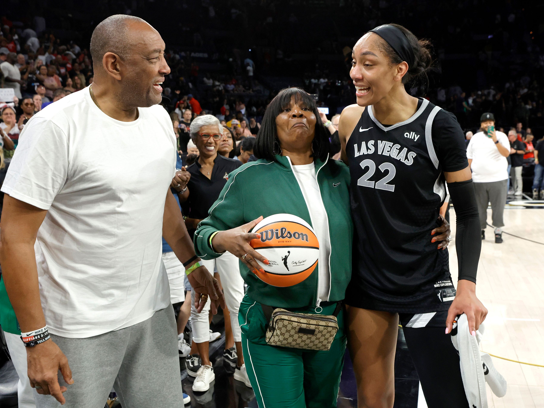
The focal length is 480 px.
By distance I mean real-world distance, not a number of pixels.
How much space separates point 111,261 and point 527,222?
915cm

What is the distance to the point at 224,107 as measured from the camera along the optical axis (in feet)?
46.6

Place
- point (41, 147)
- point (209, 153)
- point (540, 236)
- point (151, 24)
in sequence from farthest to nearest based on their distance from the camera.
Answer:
point (151, 24) > point (540, 236) > point (209, 153) > point (41, 147)

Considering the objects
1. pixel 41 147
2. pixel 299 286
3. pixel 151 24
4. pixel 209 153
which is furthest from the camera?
pixel 151 24

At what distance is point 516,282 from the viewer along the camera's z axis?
5518 millimetres

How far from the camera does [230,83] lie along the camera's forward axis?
16.6 meters

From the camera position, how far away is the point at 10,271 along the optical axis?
1.38m

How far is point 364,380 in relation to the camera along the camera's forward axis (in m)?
2.02

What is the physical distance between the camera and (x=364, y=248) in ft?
6.45

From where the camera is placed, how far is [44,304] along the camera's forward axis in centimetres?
152

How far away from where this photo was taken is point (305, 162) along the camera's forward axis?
2064mm

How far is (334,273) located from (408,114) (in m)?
0.71

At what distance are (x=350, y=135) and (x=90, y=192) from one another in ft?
3.68

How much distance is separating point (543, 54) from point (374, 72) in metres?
20.7

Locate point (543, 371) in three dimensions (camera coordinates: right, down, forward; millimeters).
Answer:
(1933, 1195, 3406)

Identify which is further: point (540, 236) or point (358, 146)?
point (540, 236)

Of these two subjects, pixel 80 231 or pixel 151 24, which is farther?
pixel 151 24

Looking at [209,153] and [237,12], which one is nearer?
[209,153]

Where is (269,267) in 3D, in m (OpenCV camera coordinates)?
(-0.01, 0.23, 1.76)

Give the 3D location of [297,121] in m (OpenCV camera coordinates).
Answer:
(0.11, -0.35, 2.01)

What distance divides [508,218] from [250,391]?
7.89 meters

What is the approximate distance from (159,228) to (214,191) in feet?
5.69

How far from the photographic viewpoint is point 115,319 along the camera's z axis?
1582 mm
